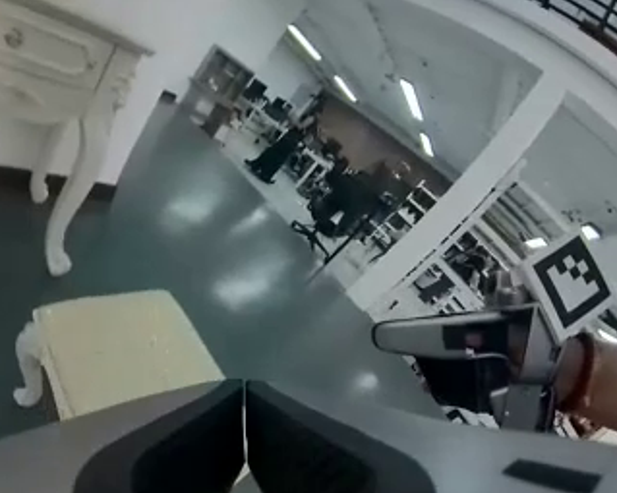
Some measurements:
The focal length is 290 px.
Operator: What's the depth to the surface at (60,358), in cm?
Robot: around 28.4 cm
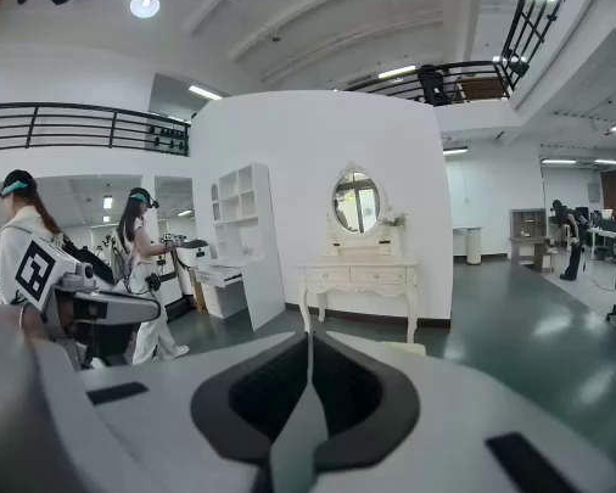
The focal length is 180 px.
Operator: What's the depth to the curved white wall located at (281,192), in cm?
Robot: around 190.6 cm
